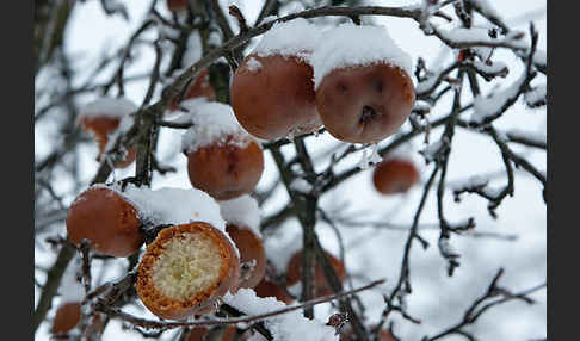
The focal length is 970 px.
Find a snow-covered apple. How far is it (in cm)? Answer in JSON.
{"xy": [278, 84], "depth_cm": 65.0}
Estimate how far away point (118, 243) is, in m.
0.71
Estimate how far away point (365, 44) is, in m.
0.64
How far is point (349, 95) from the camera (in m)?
0.63
